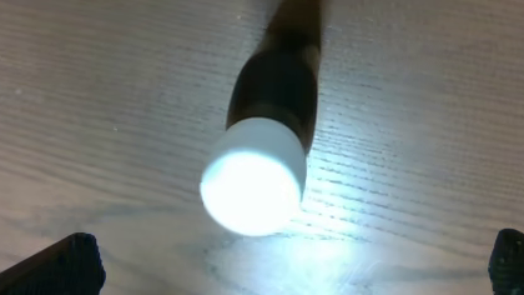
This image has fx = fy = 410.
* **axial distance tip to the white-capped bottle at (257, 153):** 2.4cm
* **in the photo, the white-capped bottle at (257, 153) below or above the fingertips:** above
